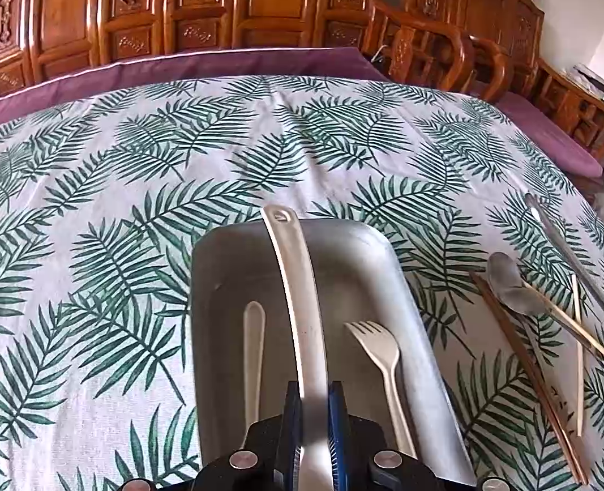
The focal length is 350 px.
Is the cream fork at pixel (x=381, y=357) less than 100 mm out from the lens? nope
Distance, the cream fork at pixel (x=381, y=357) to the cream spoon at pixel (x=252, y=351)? 79 mm
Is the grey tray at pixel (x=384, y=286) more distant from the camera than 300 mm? nope
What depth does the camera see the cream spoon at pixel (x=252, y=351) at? 207 mm
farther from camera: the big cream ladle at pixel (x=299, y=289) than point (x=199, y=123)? nope
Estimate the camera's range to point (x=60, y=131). 388 mm
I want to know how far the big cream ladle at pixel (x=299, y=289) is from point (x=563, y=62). 2011 mm
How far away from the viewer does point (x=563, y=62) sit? 1242 mm
